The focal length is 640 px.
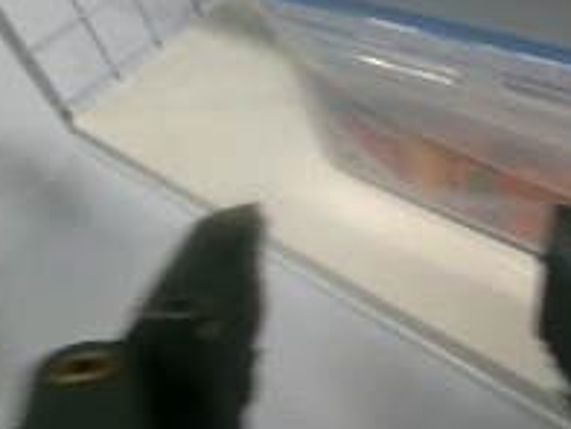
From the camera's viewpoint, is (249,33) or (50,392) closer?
(50,392)

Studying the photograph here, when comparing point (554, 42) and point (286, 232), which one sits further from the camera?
point (286, 232)

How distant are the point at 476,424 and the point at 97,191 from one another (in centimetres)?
17.0

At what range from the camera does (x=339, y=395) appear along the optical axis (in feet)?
0.558

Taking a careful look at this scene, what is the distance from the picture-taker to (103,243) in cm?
23.5

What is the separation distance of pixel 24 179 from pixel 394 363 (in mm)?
181

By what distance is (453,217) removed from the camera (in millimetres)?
180

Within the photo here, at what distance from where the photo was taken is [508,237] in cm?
16.7

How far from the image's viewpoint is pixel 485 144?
138 mm

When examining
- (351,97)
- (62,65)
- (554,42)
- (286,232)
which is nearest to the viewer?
(554,42)

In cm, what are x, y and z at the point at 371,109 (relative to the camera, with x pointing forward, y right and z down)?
(16.6, 2.3, -2.8)

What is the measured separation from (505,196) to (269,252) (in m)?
0.084

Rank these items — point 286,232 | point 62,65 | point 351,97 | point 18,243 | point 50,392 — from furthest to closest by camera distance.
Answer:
point 62,65 → point 18,243 → point 286,232 → point 351,97 → point 50,392

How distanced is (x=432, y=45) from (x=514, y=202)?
47 millimetres

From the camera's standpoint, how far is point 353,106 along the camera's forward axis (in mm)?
172

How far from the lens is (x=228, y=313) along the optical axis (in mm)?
78

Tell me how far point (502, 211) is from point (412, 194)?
0.107 feet

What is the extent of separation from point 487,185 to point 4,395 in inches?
6.22

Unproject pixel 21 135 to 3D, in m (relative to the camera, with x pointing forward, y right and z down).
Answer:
(0.298, -0.118, -0.035)

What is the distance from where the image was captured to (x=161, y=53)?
285mm

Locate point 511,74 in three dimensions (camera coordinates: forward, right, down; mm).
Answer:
(120, 44, -27)

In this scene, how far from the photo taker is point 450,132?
0.473 ft

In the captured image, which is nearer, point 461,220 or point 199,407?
point 199,407
